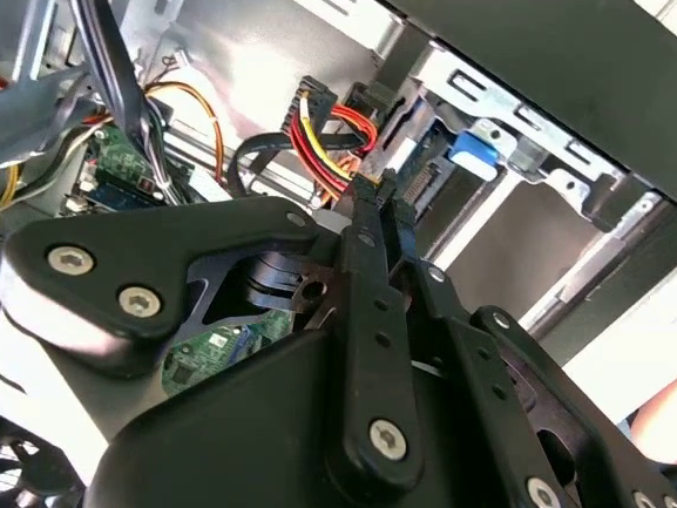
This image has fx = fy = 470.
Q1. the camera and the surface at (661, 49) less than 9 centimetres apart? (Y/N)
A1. N

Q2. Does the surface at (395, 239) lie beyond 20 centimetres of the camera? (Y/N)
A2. N

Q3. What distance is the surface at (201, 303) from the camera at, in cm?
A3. around 10 centimetres

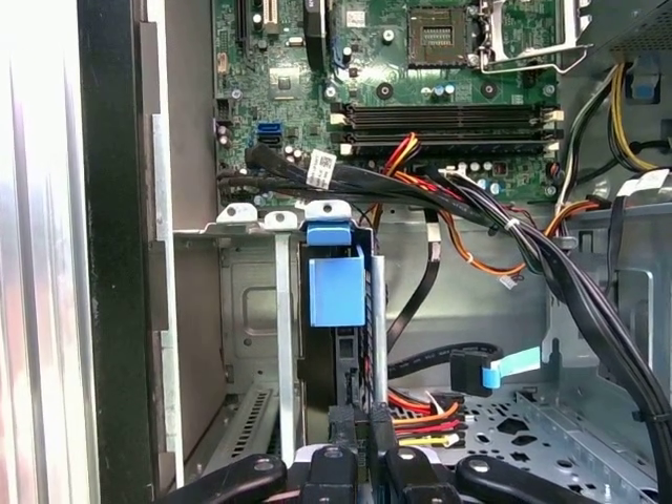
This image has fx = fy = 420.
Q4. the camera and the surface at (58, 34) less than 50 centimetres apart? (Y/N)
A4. Y

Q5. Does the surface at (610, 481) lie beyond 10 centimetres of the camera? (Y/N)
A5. Y

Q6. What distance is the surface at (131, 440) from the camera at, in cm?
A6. around 14 centimetres

